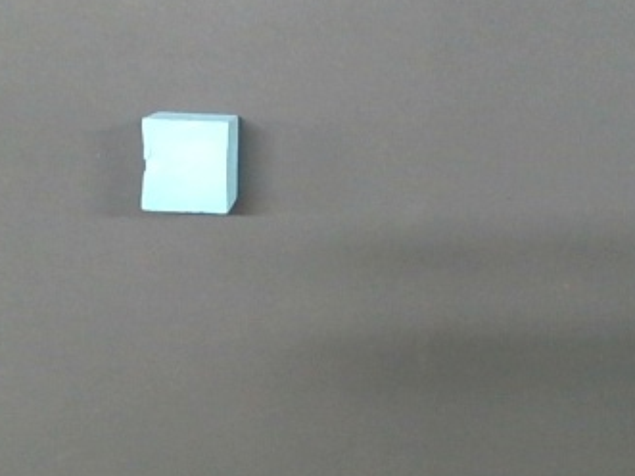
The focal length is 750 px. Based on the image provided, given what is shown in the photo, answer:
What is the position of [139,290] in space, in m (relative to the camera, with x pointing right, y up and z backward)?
(-0.138, -0.041, -0.573)

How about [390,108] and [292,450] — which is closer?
[390,108]

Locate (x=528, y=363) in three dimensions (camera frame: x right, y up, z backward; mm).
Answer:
(167, -100, -585)

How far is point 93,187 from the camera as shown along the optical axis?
0.554 metres

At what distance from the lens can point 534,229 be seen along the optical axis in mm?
560

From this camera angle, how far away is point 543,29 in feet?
1.728

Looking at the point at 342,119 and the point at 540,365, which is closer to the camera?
the point at 342,119

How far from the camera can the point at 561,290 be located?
0.572 m

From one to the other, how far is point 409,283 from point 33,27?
1.082 ft

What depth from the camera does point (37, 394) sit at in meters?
0.592

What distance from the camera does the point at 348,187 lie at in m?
0.553

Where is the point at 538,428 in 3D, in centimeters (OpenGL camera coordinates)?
(17.9, -15.6, -59.9)

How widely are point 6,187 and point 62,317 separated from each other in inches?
4.25

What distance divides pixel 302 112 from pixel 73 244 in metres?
0.200

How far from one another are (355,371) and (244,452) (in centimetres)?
11.5

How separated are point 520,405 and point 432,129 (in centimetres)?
23.4

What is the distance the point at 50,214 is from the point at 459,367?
0.336 m

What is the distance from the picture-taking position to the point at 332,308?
1.886 feet

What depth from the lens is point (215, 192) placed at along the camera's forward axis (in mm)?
497

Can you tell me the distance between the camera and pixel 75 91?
538mm
